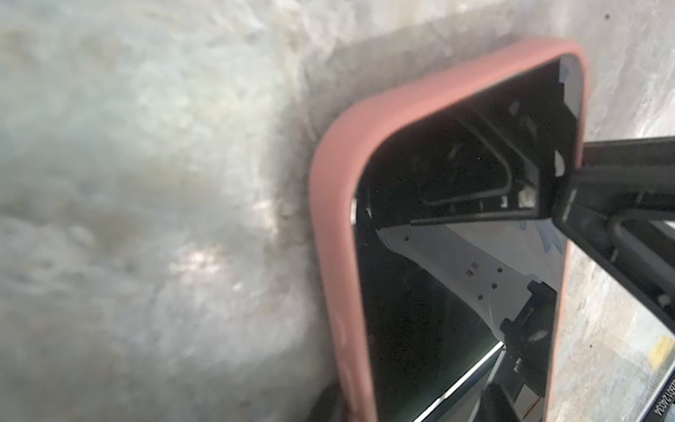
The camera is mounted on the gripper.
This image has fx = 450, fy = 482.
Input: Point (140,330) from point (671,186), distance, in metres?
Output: roughly 0.102 metres
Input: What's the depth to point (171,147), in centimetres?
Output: The camera is 6.4 centimetres from point (171,147).
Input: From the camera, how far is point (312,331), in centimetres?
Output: Approximately 9.2 centimetres.
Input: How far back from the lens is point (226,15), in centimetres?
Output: Maybe 6.1 centimetres.
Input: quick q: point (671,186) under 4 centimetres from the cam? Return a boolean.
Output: false
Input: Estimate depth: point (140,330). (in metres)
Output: Point (140,330) sits about 0.072 metres away.
